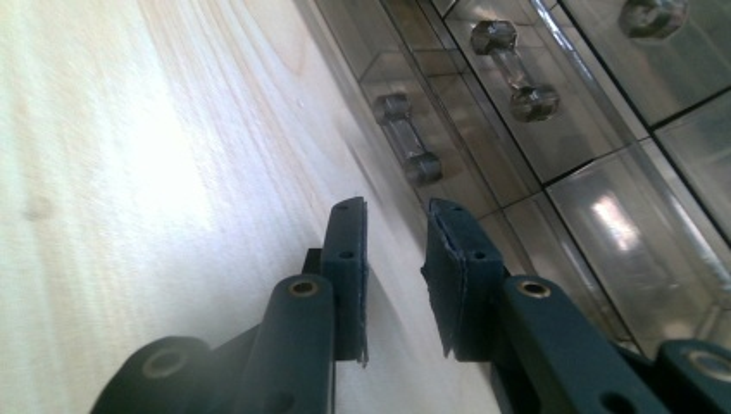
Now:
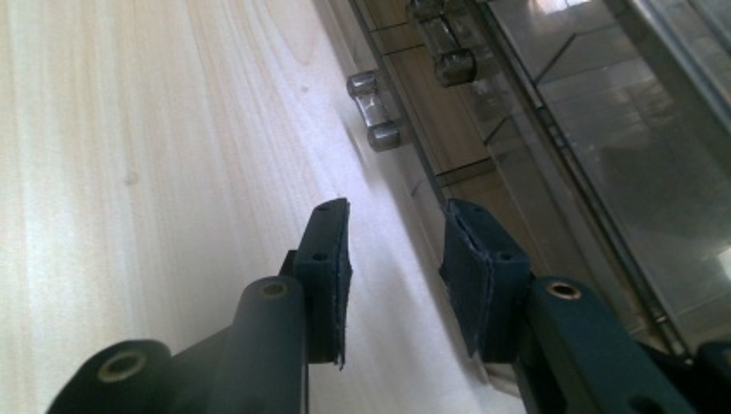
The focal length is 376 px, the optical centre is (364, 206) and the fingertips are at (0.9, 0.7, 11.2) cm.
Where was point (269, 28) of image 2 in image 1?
[249, 25]
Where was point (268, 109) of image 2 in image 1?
[257, 121]
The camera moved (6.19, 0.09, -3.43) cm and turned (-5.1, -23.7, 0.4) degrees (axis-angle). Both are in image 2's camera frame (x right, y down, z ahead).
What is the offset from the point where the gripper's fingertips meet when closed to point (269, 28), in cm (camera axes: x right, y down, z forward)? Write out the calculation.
Same point in image 1: (249, 25)
Lens distortion: small
Without the rotation = (249, 25) rotated by (5.1, 23.7, -0.4) degrees = (405, -10)
Parallax in x = 405 - 269 = 136 px
Pixels from centre = 405 - 364 = 41 px
Depth = (focal length * move right - pixels from centre * move ahead) / parallax = (376 * 6.19 - 41 * (-3.43)) / 136 = (2327.44 - (-140.63)) / 136 = 2468.07 / 136 = 18.1 cm
Right of the camera = (x - centre x) * depth / focal length = (269 - 364) * 18.1 / 376 = -4.6 cm
Down from the camera = (y - centre y) * depth / focal length = (28 - 206) * 18.1 / 376 = -8.6 cm
From the fingertips = (right, down, depth) - fingertips = (-4.6, -8.6, 18.1) - (0.9, 0.7, 11.2) = (-5.5, -9.3, 6.9) cm
Between the fingers? no
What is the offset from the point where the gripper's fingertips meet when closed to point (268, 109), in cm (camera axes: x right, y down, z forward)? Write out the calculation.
Same point in image 1: (257, 121)
Lens distortion: small
Without the rotation = (257, 121) rotated by (5.1, 23.7, -0.4) degrees = (414, 88)
Parallax in x = 414 - 268 = 146 px
Pixels from centre = 414 - 364 = 50 px
Depth = (focal length * move right - pixels from centre * move ahead) / parallax = (376 * 6.19 - 50 * (-3.43)) / 146 = (2327.44 - (-171.5)) / 146 = 2498.94 / 146 = 17.1 cm
Right of the camera = (x - centre x) * depth / focal length = (268 - 364) * 17.1 / 376 = -4.4 cm
Down from the camera = (y - centre y) * depth / focal length = (109 - 206) * 17.1 / 376 = -4.4 cm
From the fingertips = (right, down, depth) - fingertips = (-4.4, -4.4, 17.1) - (0.9, 0.7, 11.2) = (-5.3, -5.1, 5.9) cm
Between the fingers? no
